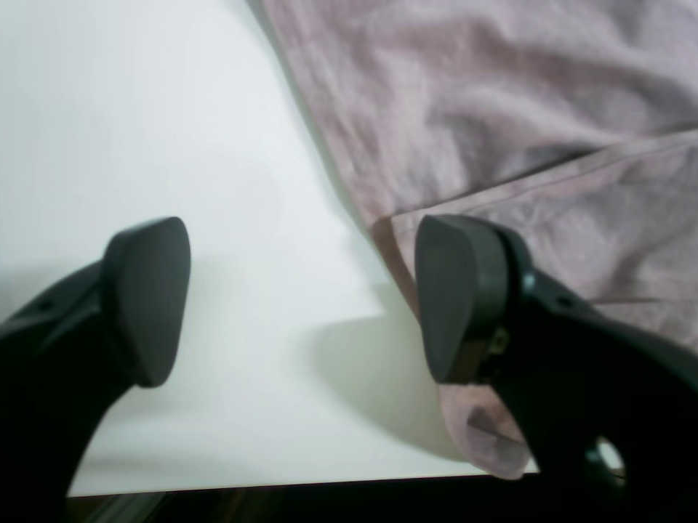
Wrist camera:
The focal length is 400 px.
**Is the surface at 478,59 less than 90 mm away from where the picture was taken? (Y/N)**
N.

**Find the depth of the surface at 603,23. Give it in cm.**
18.2

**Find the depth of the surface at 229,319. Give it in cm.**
24.3

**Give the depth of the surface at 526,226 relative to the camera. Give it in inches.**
7.8

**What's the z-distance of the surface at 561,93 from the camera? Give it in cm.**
19.0

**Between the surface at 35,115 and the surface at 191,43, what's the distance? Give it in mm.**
132

